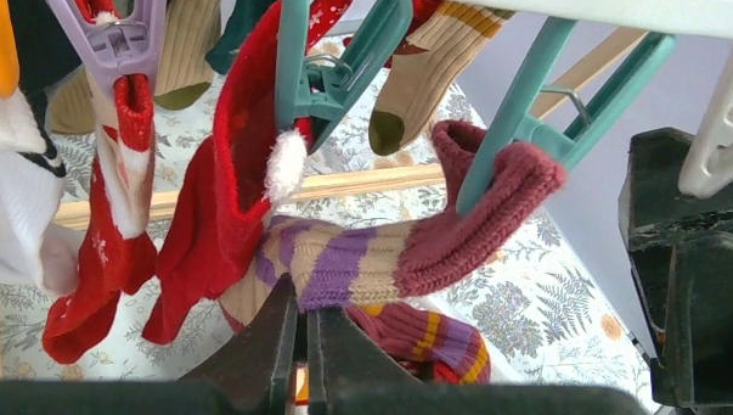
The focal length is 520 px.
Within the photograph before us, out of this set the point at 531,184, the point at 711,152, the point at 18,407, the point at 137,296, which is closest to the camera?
the point at 18,407

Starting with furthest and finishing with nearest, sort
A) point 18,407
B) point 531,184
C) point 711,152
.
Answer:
point 711,152, point 531,184, point 18,407

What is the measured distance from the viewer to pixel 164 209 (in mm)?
526

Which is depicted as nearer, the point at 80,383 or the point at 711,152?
the point at 80,383

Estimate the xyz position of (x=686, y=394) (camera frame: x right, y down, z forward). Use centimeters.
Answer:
(11.7, 6.9, 20.3)

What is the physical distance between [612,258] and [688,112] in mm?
250

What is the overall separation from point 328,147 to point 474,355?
331mm

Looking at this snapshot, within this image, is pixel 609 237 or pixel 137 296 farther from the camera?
pixel 609 237

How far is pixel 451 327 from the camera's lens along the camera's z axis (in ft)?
1.70

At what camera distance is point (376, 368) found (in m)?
0.08

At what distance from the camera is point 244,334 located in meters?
0.10

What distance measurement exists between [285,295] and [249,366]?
40mm

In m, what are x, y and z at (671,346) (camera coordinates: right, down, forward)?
(0.110, 0.050, 0.199)

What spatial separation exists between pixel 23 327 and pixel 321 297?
434mm

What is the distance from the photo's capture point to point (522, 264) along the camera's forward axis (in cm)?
77.4

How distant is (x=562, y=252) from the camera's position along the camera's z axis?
83.2 cm

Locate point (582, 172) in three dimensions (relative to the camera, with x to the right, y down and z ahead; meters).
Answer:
(0.333, -0.055, 0.849)

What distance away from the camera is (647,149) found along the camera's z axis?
20.3cm

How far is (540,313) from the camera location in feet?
2.45

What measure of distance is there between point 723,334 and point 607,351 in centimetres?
64.6

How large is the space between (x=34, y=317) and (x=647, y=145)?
47.6cm

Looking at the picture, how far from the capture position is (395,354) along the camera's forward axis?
485mm

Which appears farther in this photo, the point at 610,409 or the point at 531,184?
the point at 531,184
